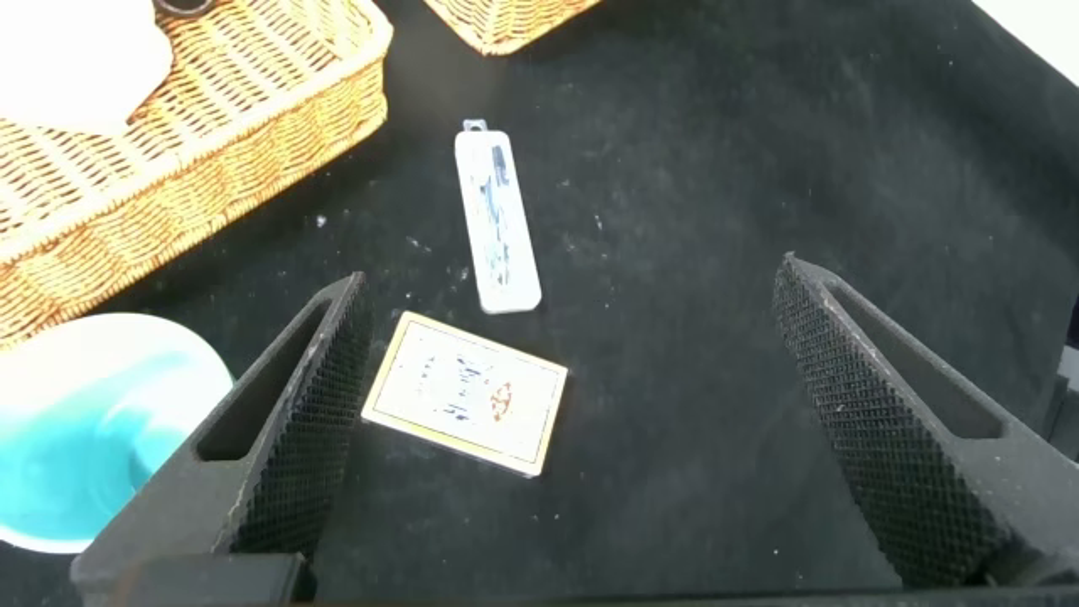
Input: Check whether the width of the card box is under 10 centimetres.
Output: Yes
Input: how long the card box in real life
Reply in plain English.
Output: A ruler laid along the card box would read about 9.7 centimetres.
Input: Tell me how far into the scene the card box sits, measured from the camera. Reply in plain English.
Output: In camera coordinates, the card box has a depth of 28.9 centimetres.
